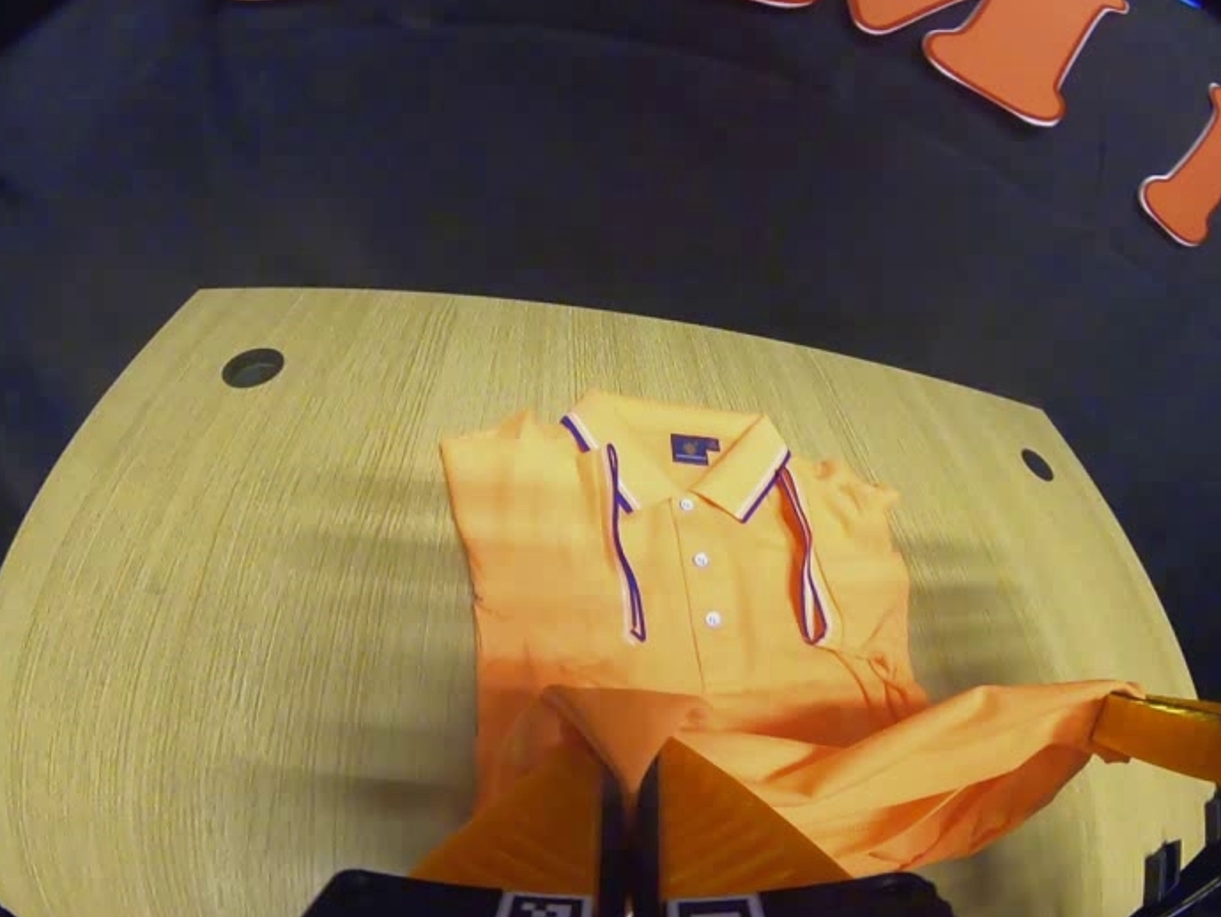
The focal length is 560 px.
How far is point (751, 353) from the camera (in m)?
0.584
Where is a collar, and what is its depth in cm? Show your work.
Pixel: (735, 484)
Endpoints: (581, 447), (777, 475)
Size in pixels = √((777 − 581)² + (475 − 447)²) = 198 px
Real size ≈ 15.4 cm
Depth = focal length × real size ÷ size in pixels = 560 × 15.4 ÷ 198 = 43.6 cm
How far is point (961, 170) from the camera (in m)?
0.354
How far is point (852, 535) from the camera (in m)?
0.399
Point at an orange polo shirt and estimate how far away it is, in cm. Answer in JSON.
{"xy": [687, 569], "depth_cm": 36.6}
